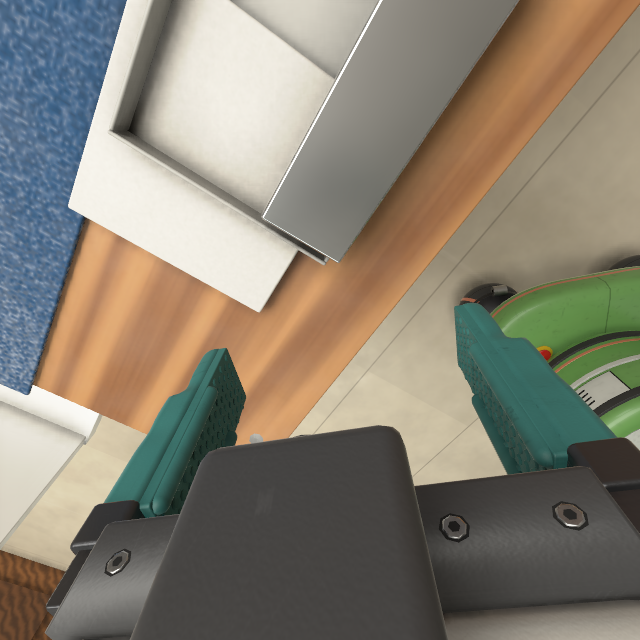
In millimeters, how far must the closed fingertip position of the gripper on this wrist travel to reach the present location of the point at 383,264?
154

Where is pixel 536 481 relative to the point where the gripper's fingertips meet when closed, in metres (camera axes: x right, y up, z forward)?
(0.028, -0.013, -0.094)

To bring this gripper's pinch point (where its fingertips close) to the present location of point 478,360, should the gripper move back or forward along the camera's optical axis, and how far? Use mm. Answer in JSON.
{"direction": "back", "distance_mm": 43}

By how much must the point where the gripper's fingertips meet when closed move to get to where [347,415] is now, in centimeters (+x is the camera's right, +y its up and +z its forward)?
(9.0, -33.2, 117.4)

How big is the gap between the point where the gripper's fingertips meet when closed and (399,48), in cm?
16.2

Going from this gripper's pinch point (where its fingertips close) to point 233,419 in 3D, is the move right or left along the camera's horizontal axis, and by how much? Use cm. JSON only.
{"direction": "left", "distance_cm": 4.5}

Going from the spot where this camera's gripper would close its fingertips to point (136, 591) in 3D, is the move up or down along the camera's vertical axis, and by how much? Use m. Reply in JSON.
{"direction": "down", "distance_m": 0.031}

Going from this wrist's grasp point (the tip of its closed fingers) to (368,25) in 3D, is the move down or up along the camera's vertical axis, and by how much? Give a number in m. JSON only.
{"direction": "up", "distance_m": 0.163}

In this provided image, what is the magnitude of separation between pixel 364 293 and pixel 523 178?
2.864ft

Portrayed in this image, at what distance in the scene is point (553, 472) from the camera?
0.212 ft

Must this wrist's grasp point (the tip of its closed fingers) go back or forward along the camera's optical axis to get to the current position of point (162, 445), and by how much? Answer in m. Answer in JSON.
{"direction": "back", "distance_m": 0.049}

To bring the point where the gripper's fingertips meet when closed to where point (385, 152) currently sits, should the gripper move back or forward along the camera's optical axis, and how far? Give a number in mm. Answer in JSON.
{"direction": "forward", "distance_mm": 57}

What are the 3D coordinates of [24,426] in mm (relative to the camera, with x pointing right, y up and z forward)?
(-563, -203, 698)

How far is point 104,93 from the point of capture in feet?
0.767

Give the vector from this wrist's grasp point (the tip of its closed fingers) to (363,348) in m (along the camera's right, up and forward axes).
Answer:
(0.132, -0.078, 1.040)

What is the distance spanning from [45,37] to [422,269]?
293 mm

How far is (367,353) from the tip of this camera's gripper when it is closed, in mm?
1063

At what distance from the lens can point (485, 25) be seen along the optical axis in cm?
18.6

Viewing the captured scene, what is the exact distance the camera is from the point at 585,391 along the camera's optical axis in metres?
0.748

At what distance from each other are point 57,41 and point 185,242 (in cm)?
13.8
